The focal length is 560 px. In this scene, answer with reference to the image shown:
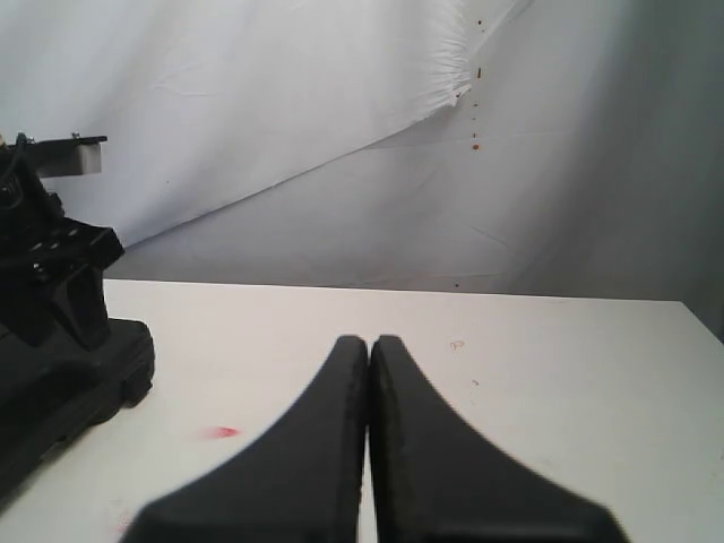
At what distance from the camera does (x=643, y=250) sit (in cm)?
96.6

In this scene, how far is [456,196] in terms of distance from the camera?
95.4 cm

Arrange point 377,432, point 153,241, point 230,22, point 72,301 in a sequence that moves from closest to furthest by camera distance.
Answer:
point 377,432
point 72,301
point 230,22
point 153,241

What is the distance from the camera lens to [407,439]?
75 mm

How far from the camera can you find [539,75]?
87.3 centimetres

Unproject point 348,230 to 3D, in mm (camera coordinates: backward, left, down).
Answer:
(-992, 21, -33)

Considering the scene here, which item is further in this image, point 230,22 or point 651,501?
point 230,22

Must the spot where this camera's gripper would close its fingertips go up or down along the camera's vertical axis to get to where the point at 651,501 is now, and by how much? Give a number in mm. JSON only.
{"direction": "down", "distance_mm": 144}

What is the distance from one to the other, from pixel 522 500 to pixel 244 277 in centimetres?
101.6

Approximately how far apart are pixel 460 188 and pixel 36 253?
2.312 feet

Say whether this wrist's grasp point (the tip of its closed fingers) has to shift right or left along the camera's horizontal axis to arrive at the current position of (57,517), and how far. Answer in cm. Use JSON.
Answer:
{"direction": "left", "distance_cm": 20.5}

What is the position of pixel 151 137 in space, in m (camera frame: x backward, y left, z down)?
(-0.949, 0.355, -0.188)

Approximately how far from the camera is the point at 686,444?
45.2 cm

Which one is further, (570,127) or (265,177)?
(265,177)

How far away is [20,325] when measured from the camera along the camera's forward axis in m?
0.37

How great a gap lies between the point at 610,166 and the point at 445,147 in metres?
0.27

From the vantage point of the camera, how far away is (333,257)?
1.01 m

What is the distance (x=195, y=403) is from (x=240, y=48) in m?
0.61

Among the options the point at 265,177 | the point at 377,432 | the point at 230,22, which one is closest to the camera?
the point at 377,432

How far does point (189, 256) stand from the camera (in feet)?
3.40

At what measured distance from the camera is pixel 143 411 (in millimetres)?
485

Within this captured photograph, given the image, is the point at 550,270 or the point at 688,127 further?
the point at 550,270

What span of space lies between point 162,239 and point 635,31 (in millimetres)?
851

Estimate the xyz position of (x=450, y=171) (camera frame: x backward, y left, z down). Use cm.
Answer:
(-93.9, -15.2, -13.0)

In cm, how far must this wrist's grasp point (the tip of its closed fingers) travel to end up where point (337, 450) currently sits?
5.0

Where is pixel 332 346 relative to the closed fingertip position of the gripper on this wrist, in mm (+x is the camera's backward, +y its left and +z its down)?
(-466, 32, 70)

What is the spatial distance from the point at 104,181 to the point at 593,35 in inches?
32.83
